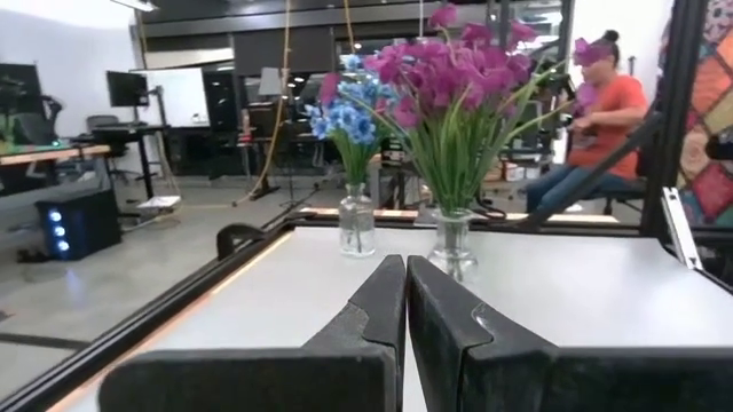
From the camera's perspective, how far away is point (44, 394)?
0.35 meters

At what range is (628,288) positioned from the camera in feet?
1.69

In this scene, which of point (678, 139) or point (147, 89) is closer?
point (678, 139)

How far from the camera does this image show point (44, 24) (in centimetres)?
388.7

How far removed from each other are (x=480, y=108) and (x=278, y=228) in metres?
0.55

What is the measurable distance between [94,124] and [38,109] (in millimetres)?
863

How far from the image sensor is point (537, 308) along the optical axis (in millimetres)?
476

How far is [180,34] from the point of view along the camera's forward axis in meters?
5.10

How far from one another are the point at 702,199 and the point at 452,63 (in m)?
3.33

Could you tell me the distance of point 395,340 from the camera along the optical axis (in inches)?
2.40

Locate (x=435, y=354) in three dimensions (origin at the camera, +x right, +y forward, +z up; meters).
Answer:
(0.013, 0.073, -0.028)

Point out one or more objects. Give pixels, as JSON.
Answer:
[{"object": "seated person", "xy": [596, 109]}]

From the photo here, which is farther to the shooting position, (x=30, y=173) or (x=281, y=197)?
(x=281, y=197)

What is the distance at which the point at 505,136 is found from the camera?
1.272 ft

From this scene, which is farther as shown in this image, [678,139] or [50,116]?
[50,116]

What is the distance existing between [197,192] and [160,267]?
2510 millimetres

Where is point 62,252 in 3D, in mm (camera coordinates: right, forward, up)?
(-2662, 3171, -365)

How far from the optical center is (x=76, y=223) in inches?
122.77
